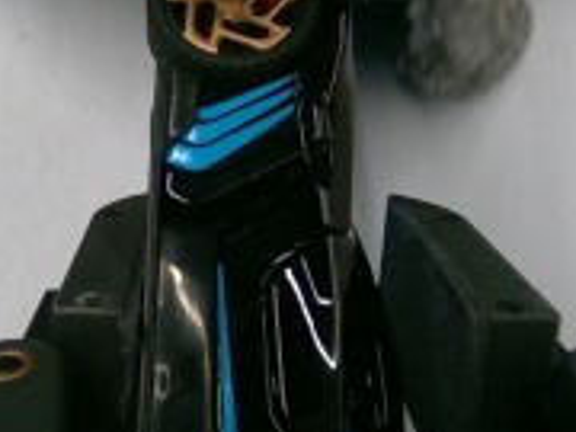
**Question:** Check if pixel [33, 273] is closer to camera than the black toy car at pixel [248, 136].
**Answer:** No.

**Question:** From the camera, how far is pixel [497, 404], in inches?
**Answer:** Approx. 2.8 in.

**Question:** Checking: how far is the black toy car at pixel [248, 136] from pixel [209, 62], in inches?
**Answer:** Approx. 0.4 in.

